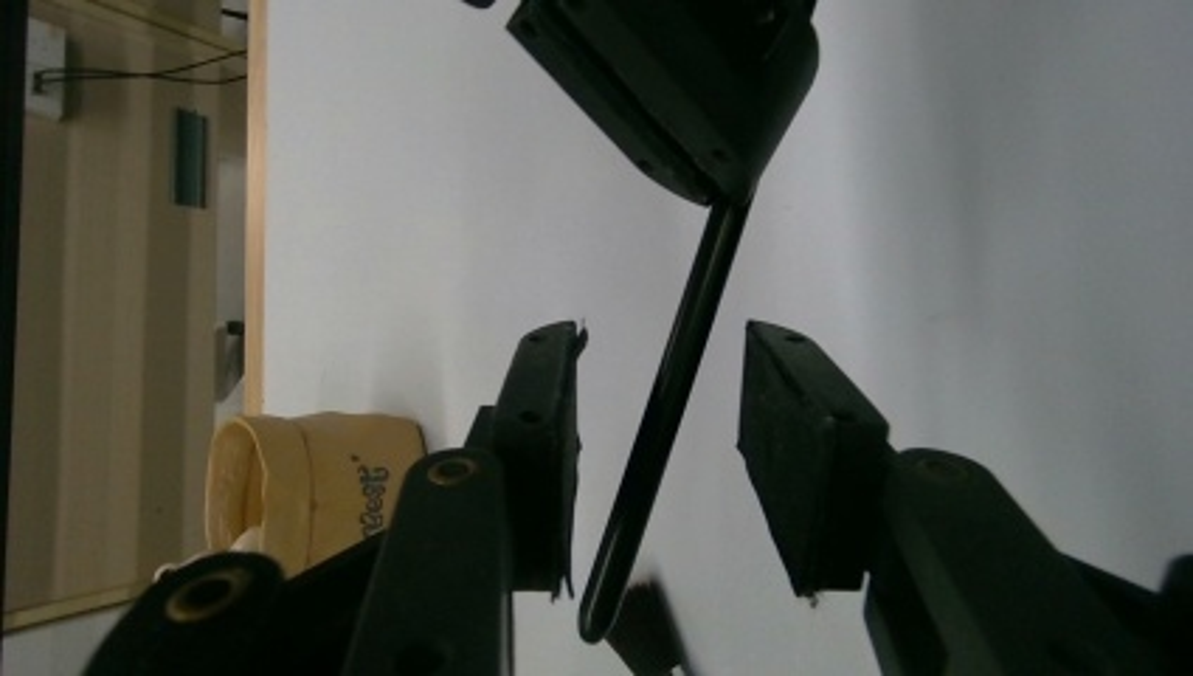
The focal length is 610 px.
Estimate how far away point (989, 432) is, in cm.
14.6
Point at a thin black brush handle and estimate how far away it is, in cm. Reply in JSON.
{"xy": [727, 218], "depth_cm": 9.4}
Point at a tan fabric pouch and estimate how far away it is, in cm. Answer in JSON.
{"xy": [305, 471], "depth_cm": 25.1}
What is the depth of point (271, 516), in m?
0.239
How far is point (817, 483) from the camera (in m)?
0.073
